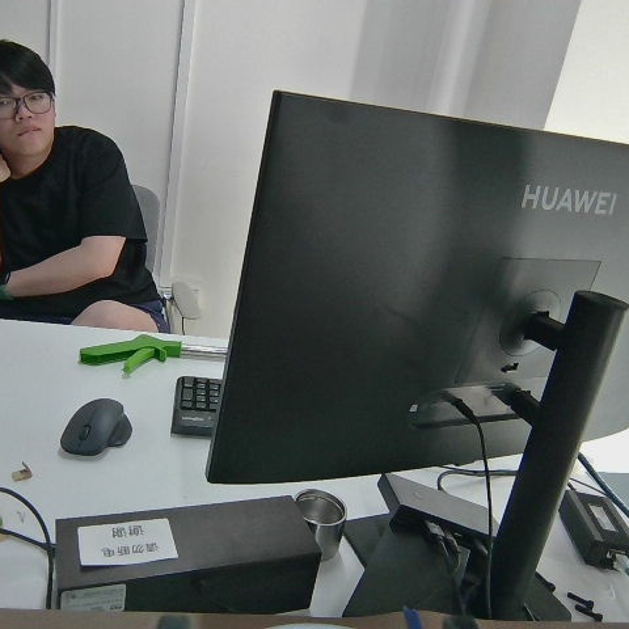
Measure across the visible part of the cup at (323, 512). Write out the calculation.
Physical size ≈ 6.3 cm
Endpoints: (313, 489), (339, 546)
Size in the image = √((339 − 313)² + (546 − 489)²) = 63 px
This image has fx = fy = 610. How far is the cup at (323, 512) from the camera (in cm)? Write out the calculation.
Depth = focal length × physical size ÷ size in the image = 610 × 6.3 ÷ 63 = 61.0 cm
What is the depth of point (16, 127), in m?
1.289
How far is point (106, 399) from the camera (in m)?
0.788
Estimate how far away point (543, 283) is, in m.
0.514
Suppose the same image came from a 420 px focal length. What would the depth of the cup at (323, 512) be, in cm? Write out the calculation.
Depth = focal length × physical size ÷ size in the image = 420 × 6.3 ÷ 63 = 42.0 cm
